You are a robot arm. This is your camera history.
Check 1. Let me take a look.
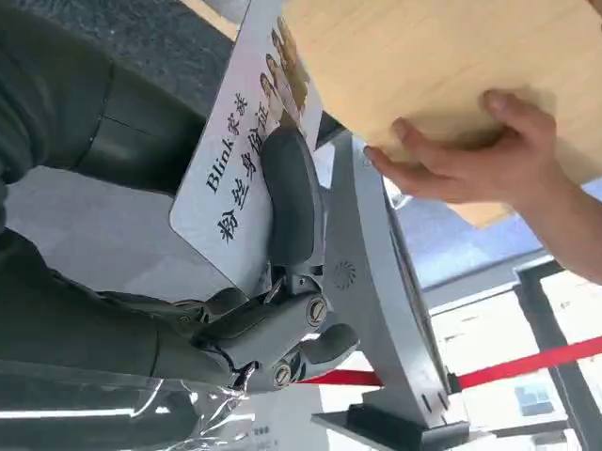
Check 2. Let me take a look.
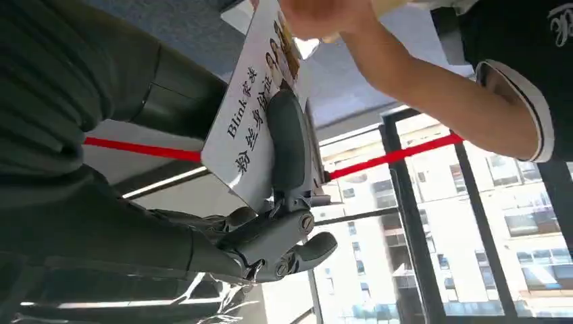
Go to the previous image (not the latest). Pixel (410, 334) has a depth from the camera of 1.3 m.
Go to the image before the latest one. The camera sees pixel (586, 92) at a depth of 0.3 m.
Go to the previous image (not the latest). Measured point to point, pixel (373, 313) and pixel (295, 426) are 2.4 m apart.
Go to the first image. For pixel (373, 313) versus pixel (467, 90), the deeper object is pixel (373, 313).
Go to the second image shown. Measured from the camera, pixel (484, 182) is 3.0 m away.
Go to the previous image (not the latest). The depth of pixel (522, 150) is 0.3 m.
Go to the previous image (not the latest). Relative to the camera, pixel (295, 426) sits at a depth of 3.2 m.
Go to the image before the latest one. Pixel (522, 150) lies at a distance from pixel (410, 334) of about 1.0 m.
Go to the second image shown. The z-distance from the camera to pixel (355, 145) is 4.0 m.
